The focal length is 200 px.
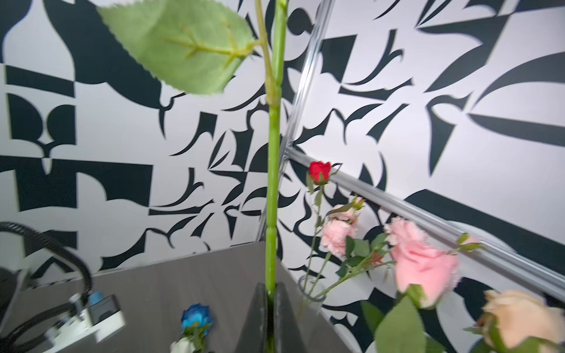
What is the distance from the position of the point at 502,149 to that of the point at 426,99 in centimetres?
17.0

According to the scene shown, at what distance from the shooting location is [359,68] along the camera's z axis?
2.050ft

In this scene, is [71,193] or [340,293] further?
[340,293]

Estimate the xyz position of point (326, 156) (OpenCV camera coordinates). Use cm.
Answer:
(15.2, -6.4, 70.6)

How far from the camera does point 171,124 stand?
1.838 ft

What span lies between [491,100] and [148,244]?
0.963 m

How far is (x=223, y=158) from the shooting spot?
69.8 cm

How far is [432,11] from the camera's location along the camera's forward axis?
1.616ft

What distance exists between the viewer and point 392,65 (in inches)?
21.87

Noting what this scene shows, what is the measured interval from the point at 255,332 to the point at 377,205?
0.586 metres

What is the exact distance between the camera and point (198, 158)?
0.645 m

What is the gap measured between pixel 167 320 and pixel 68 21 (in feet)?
2.161

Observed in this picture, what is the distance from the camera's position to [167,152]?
0.580 metres

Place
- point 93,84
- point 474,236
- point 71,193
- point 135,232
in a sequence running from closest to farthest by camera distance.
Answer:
point 474,236 → point 93,84 → point 71,193 → point 135,232

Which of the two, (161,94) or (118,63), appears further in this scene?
(161,94)

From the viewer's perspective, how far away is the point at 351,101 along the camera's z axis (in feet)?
2.103

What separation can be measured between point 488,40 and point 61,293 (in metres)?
1.084

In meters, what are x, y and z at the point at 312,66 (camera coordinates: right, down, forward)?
(0.107, -0.383, 0.749)

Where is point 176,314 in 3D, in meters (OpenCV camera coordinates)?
(-0.277, 0.337, 0.499)

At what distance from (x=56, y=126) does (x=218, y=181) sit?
1.387 feet

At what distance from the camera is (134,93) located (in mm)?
484

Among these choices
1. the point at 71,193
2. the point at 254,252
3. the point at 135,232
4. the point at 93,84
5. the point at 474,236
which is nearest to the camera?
the point at 474,236

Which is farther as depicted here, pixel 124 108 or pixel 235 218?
pixel 235 218
